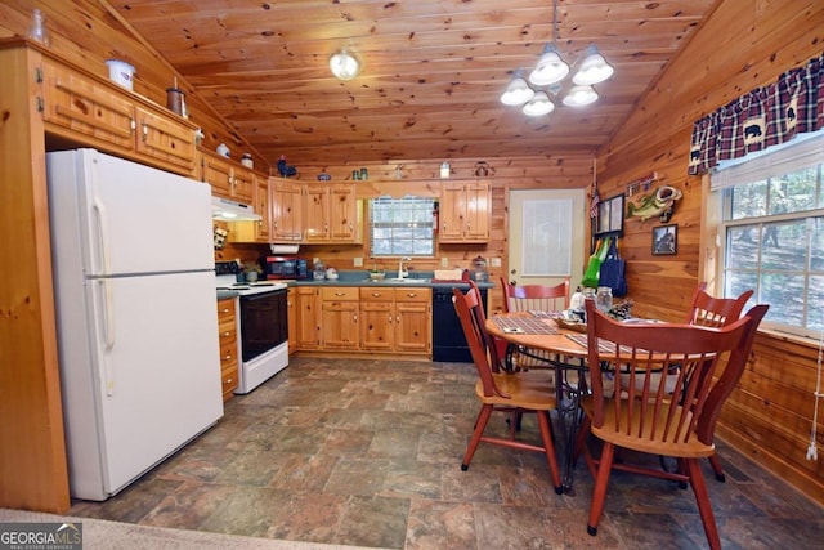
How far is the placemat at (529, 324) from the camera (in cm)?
198.0
